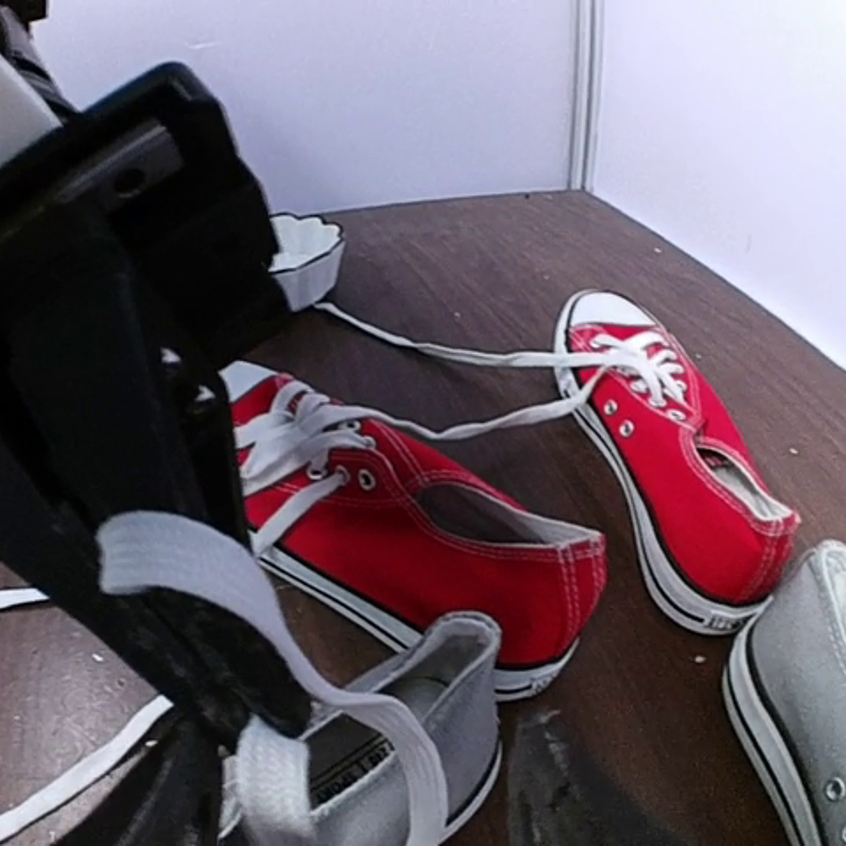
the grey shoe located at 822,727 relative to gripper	Right 0.158 m, down 0.066 m, forward 0.025 m
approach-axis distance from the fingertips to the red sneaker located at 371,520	0.146 m
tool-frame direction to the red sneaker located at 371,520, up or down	Down
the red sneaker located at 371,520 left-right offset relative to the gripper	Right 0.005 m
